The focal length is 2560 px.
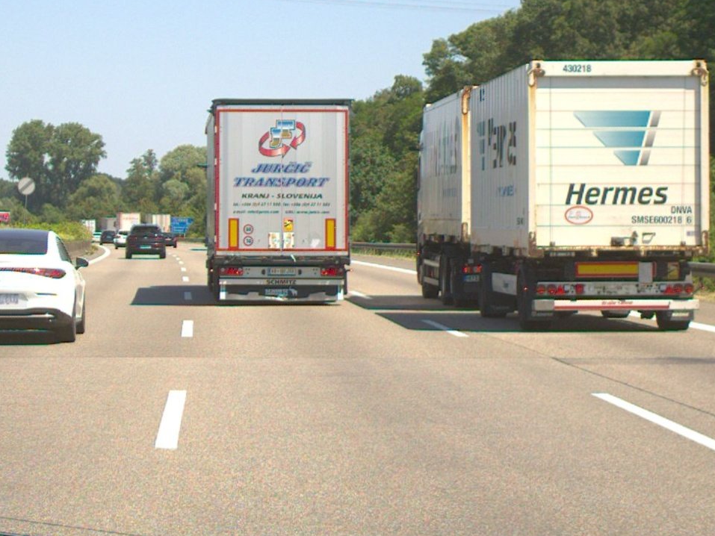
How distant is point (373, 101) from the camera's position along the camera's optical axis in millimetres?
46645

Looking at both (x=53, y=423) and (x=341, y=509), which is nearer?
(x=341, y=509)

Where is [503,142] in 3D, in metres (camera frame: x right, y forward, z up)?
(2.38, 42.03, 2.04)

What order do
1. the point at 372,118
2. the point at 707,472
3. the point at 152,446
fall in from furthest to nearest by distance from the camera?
the point at 372,118 > the point at 152,446 > the point at 707,472

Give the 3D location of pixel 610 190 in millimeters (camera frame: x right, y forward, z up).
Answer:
(3433, 35115, 1043)

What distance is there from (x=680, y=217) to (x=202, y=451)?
19.6m

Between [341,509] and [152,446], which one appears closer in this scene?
[341,509]

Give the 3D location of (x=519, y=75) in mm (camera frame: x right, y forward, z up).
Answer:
(2511, 39803, 2974)

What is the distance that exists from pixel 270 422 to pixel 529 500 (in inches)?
199

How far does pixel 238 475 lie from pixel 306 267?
32.2 metres

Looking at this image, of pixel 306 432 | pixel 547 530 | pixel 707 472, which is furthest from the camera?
pixel 306 432

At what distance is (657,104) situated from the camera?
115 feet

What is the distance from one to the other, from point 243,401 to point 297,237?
25.6m

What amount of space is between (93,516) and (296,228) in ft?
111

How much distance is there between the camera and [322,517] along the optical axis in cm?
1317

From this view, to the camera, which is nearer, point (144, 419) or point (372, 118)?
point (144, 419)

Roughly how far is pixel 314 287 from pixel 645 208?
42.4 ft

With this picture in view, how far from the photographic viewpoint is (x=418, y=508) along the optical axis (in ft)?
44.5

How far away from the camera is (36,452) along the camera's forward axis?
53.5 ft

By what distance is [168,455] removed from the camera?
16.3 meters

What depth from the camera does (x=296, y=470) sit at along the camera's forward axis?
15.4m

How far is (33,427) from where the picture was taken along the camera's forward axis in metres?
18.4

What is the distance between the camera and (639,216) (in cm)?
3520
